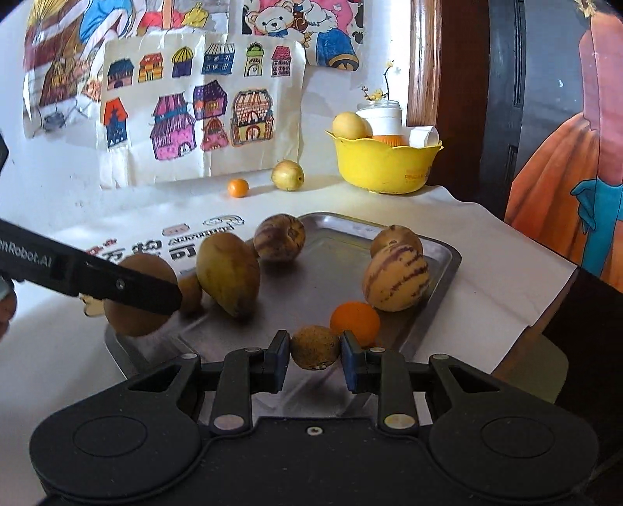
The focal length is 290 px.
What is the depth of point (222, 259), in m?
0.209
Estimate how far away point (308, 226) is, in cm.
36.0
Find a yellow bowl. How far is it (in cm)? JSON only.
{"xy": [373, 166], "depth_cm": 44.4}
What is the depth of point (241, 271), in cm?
21.1
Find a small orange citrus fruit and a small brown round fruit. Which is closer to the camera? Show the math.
Small orange citrus fruit: at (358, 317), depth ≈ 18.3 cm
Small brown round fruit: at (314, 345), depth ≈ 13.0 cm
Comparison: 13.0 < 18.3
Answer: small brown round fruit
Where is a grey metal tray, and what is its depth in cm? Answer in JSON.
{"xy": [301, 294], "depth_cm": 25.0}
